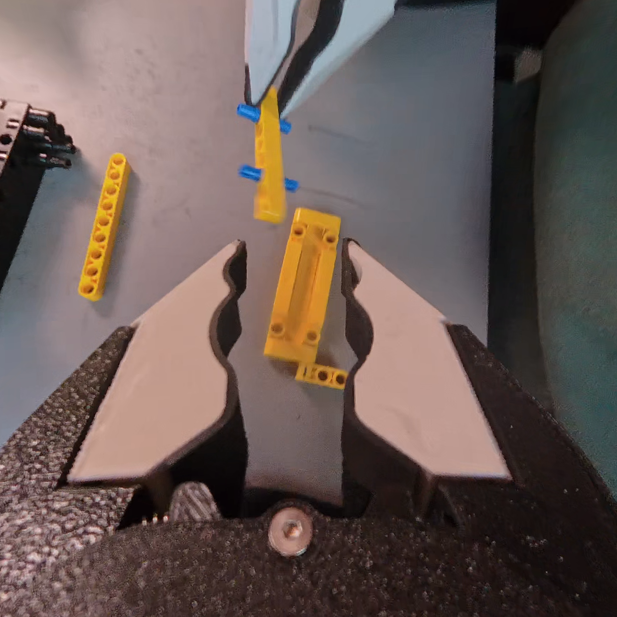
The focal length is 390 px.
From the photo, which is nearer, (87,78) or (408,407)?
(408,407)

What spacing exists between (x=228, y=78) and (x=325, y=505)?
8.69 inches

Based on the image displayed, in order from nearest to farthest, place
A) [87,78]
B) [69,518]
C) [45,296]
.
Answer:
1. [69,518]
2. [45,296]
3. [87,78]

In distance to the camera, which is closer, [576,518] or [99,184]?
[576,518]

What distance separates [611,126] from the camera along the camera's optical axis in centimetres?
15.5

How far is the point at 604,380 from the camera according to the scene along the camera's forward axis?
0.143 m

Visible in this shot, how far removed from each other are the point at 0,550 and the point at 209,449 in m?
0.030

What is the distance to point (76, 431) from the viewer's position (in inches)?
2.75

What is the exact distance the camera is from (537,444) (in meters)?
0.070

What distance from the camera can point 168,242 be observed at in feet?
0.601

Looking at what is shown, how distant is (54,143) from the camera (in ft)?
0.560

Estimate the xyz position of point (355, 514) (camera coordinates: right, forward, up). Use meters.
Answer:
(0.019, 0.167, -0.086)

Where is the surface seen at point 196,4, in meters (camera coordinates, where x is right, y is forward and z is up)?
(-0.066, 0.215, 0.178)

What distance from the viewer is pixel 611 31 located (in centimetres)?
16.6

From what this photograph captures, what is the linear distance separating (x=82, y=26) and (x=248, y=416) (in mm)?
228

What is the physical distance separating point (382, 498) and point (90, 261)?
0.162 m

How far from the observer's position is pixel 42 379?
0.535 feet

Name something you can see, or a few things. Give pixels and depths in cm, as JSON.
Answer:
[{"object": "short yellow beam", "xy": [322, 375], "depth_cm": 17.7}]
